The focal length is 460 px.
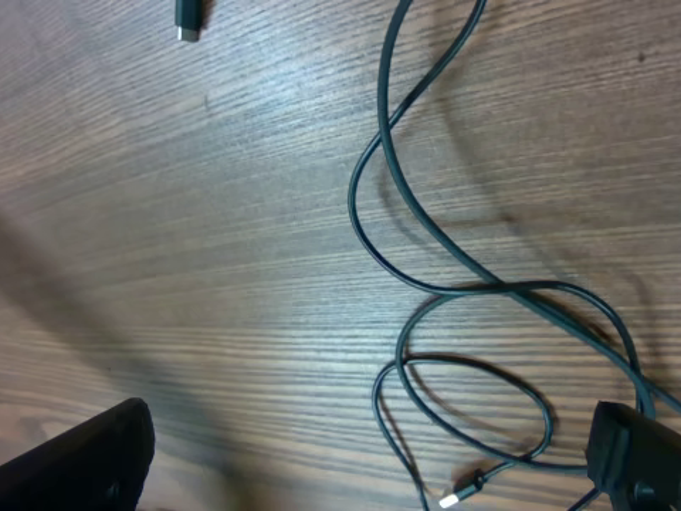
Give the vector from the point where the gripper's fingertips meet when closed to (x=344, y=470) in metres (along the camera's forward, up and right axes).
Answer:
(0.224, -0.114, -0.005)

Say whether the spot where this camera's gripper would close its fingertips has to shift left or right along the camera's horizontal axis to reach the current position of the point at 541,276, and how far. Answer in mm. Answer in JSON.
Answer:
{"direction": "right", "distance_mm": 81}

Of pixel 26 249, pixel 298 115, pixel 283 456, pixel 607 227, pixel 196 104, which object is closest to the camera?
pixel 607 227

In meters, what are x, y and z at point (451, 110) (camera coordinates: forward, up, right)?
(0.184, 0.059, 0.046)

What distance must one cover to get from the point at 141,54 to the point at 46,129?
104mm

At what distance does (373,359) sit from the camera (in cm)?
26.1

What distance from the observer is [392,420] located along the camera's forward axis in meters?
0.277

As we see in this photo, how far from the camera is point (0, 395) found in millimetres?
532

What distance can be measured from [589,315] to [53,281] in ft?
1.254

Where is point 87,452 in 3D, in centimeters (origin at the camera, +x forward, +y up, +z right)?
(7.6, -3.1, -4.0)

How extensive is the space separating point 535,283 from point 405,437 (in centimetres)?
13.6

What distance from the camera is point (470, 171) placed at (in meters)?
0.191

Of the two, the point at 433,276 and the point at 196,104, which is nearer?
the point at 433,276

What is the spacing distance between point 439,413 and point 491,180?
0.139 metres

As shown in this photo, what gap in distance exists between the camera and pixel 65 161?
0.308 m

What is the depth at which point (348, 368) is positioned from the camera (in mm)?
274

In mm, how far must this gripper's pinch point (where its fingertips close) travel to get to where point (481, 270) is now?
120

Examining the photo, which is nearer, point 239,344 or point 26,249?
point 239,344

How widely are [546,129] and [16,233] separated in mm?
386

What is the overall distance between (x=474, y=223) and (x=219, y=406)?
0.813 ft

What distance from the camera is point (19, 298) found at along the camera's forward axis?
1.366 feet

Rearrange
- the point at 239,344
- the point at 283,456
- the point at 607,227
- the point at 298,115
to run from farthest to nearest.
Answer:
the point at 283,456, the point at 239,344, the point at 298,115, the point at 607,227

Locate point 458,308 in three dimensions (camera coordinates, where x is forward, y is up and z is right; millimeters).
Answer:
(222, -26, 59)

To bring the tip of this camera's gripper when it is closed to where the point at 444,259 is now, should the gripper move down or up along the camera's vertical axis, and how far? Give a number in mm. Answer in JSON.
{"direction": "up", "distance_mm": 33}

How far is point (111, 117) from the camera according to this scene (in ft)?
0.895

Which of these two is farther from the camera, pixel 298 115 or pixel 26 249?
pixel 26 249

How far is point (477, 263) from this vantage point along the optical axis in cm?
19.9
